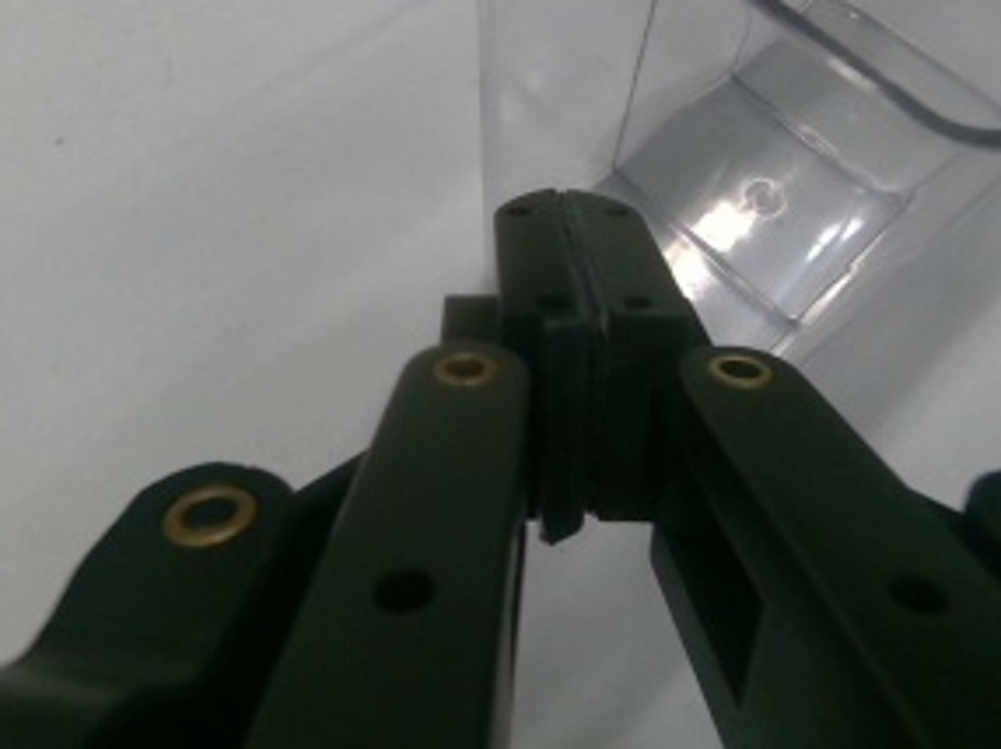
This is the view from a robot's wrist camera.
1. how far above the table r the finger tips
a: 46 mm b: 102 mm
a: 46 mm
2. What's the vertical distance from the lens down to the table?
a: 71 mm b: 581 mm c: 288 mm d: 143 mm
d: 143 mm
